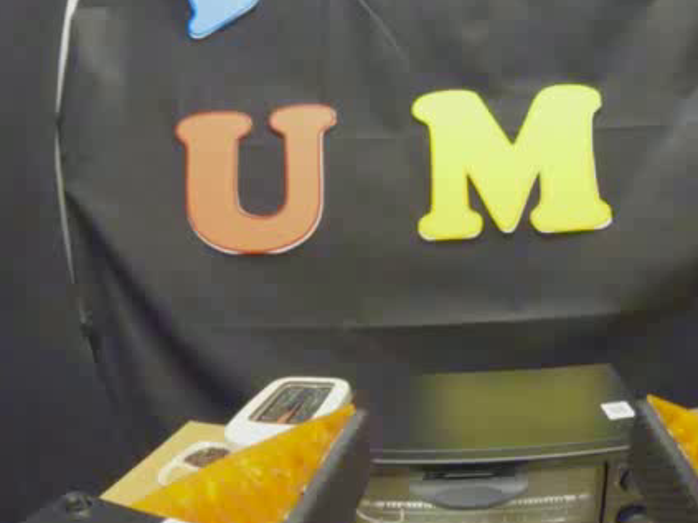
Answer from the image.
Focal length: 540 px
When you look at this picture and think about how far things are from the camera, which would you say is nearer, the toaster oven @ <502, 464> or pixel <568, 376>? the toaster oven @ <502, 464>
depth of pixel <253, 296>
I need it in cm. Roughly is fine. 102 centimetres
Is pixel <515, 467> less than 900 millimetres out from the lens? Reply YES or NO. YES
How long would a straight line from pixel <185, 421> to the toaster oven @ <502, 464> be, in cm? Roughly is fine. 82 centimetres
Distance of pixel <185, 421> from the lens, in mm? 1072 millimetres
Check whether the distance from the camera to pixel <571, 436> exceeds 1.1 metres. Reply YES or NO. NO
